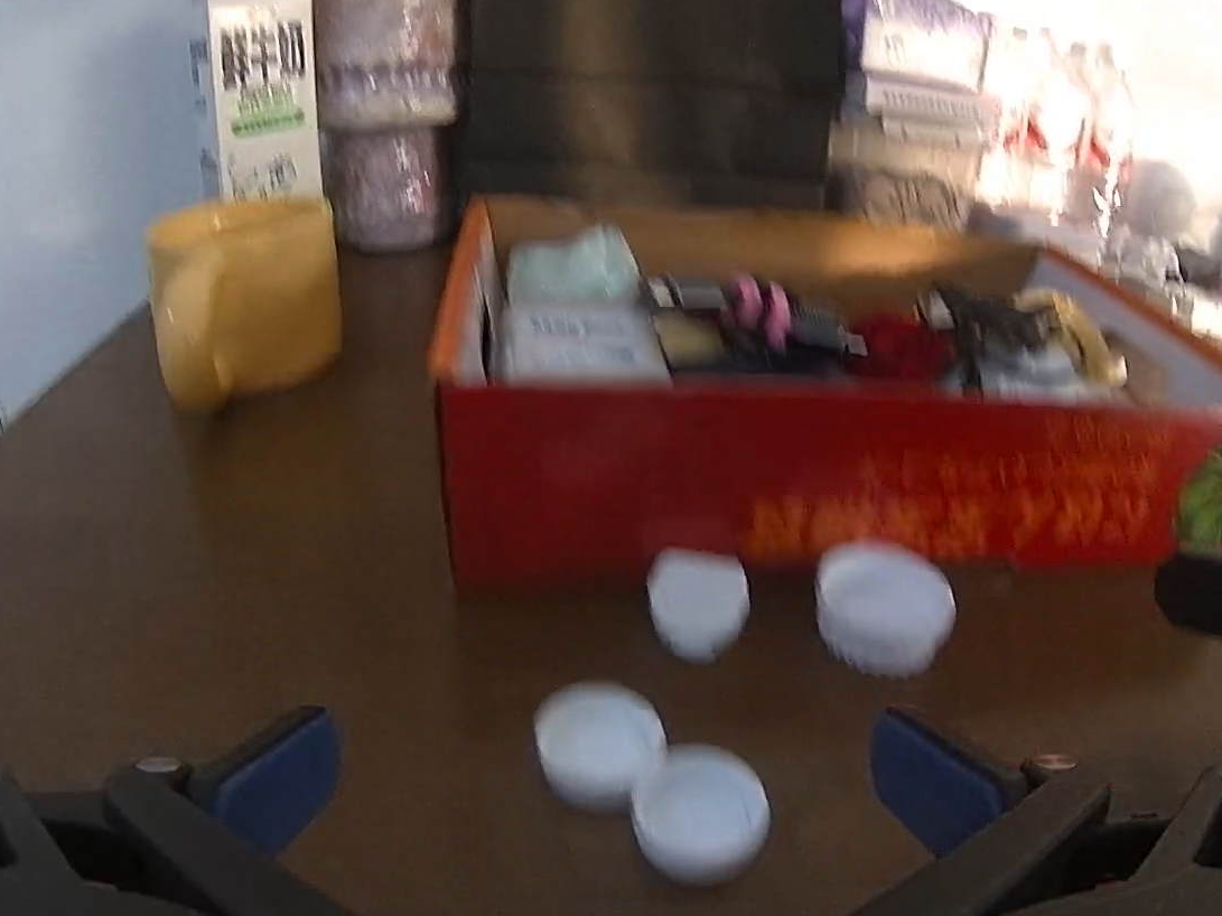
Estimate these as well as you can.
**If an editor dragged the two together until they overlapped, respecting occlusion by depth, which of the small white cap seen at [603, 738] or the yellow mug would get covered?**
The yellow mug.

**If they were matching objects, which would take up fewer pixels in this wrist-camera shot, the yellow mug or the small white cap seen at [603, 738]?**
The yellow mug.

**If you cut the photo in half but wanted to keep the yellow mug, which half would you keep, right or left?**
Left.

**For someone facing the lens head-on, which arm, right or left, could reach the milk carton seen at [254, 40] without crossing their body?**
Right.

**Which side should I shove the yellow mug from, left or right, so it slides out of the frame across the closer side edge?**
Right.

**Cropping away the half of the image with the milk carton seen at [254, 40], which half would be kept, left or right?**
Right.

